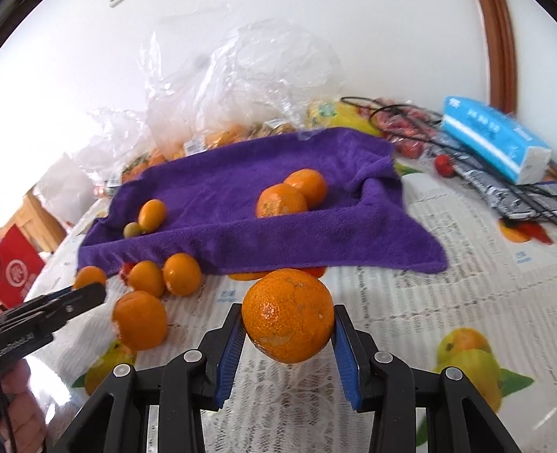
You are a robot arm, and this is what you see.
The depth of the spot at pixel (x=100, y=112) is 321mm.
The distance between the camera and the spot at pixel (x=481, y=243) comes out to 150mm.
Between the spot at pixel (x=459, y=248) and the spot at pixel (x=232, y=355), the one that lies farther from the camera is the spot at pixel (x=459, y=248).
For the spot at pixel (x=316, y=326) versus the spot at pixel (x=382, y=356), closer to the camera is the spot at pixel (x=382, y=356).
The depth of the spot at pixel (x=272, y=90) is 301mm.
